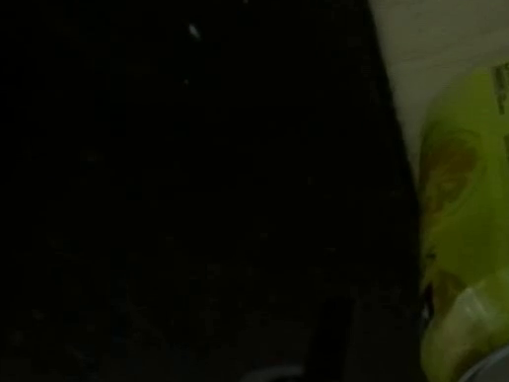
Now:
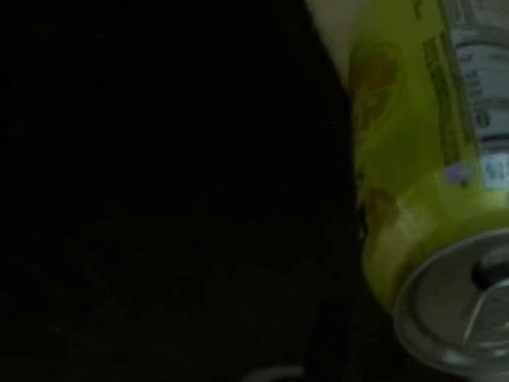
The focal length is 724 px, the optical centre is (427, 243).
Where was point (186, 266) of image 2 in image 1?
[220, 310]
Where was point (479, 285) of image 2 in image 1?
out of view
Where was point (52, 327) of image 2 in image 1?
[75, 350]
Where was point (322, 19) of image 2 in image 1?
[400, 96]
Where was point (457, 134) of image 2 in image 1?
out of view
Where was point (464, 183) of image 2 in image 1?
out of view
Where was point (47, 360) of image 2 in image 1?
out of view
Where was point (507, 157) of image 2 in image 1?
out of view
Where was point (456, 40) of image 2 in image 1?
out of view
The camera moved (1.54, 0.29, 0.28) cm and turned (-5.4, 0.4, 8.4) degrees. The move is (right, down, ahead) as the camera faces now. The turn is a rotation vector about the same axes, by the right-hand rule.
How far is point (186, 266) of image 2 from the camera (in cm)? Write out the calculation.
Same point in image 1: (220, 310)
Lens distortion: small
With the camera's turn undone = (220, 310) rotated by (5.4, -0.4, -8.4) degrees = (223, 272)
Parallax in x = 223 − 186 = 37 px
Pixels from centre = 223 − 427 = -204 px
Depth = (focal length × move right − pixels from centre × move ahead) / parallax = (724 × 1.54 − (-204) × 0.28) / 37 = (1114.96 − (-57.12)) / 37 = 1172.08 / 37 = 31.7 cm
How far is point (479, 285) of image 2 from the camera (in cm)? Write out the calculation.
Same point in image 1: out of view, so can't triangulate
Depth ≈ 16.5 cm
